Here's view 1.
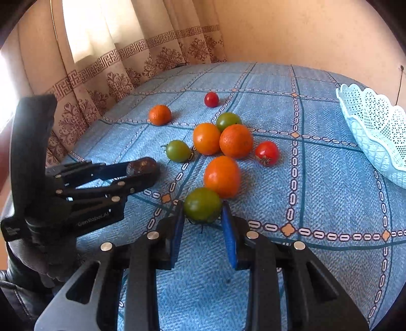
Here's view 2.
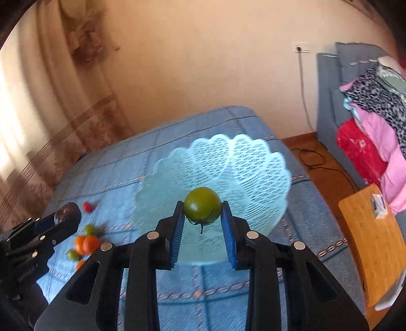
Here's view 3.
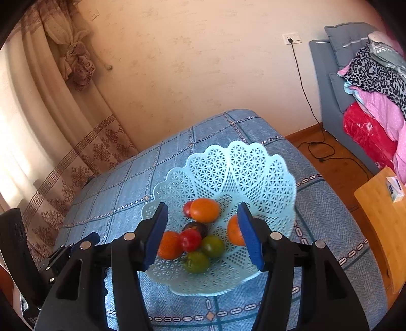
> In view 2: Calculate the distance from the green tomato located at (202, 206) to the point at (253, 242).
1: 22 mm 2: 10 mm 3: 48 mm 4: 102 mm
3: 48 mm
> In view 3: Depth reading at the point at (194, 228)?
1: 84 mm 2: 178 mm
2: 178 mm
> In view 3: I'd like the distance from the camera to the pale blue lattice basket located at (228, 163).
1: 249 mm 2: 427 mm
1: 249 mm
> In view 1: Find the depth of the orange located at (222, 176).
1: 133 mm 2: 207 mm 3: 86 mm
1: 133 mm
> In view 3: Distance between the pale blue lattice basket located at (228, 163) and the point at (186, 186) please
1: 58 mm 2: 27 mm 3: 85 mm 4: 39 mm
3: 85 mm
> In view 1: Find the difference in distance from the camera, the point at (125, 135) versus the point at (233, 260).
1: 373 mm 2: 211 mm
2: 211 mm
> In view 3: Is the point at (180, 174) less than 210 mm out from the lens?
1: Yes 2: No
2: No
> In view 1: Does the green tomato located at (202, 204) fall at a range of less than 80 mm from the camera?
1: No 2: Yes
1: No
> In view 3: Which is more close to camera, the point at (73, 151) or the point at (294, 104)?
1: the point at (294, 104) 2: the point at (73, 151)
2: the point at (73, 151)
